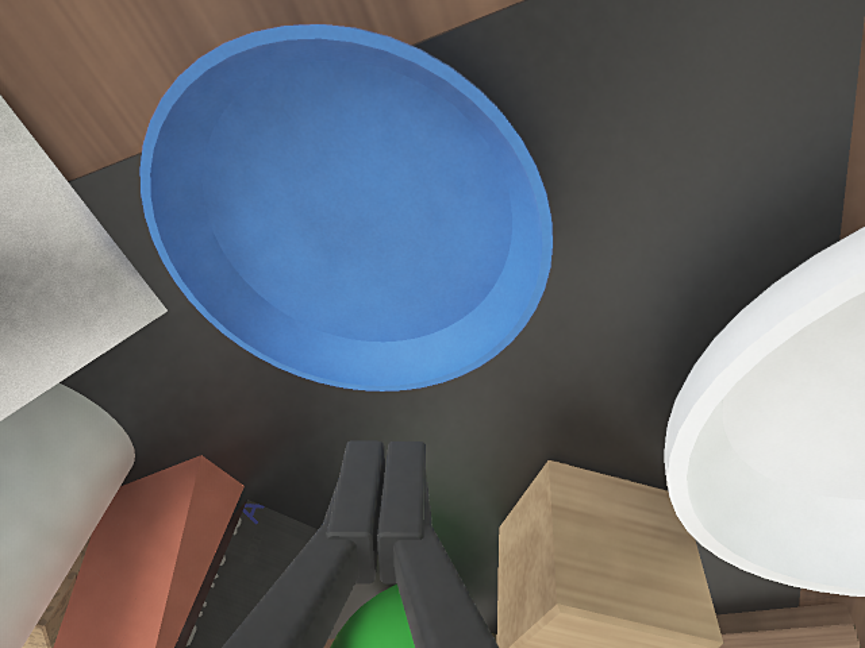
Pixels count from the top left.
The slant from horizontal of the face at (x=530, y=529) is 90 deg.
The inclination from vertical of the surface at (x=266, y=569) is 0 deg.
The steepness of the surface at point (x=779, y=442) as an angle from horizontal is 0 deg.
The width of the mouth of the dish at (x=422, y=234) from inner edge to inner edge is 8 cm.
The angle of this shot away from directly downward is 41 deg.
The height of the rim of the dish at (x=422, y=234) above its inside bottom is 1 cm.
